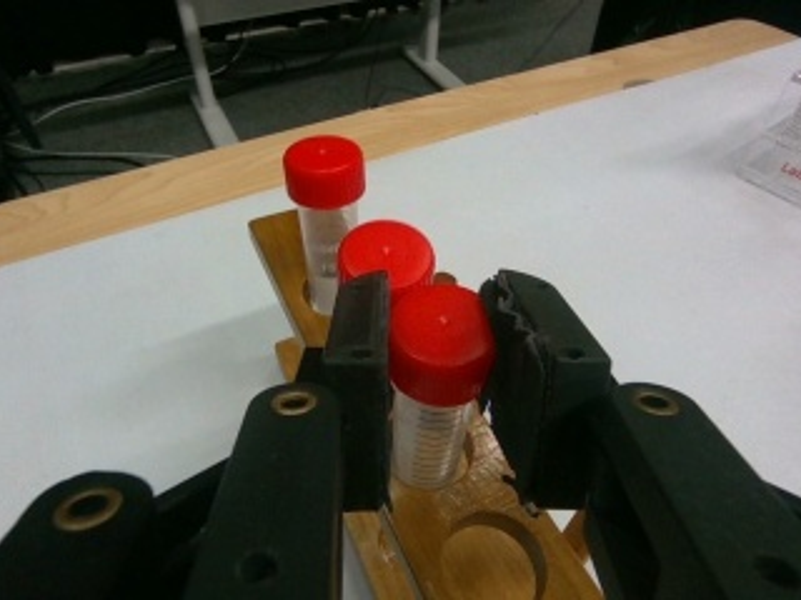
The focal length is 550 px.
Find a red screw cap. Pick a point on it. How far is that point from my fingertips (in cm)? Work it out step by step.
Where the fingertips would meet: pixel (436, 336), depth ≈ 11.4 cm
Red screw cap: pixel (384, 243), depth ≈ 10.1 cm
Ahead = object depth - fingertip depth = 10.1 - 11.4 = -1.3 cm
Right of the fingertips ≈ -1.1 cm
Down from the fingertips ≈ -1.8 cm
Total distance = √(ahead² + right² + down²) = √((-1.3)² + (-1.1)² + (-1.8)²) = 2.5 cm
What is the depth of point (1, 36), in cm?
165.3
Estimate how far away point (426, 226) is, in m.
0.331
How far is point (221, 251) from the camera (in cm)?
31.2
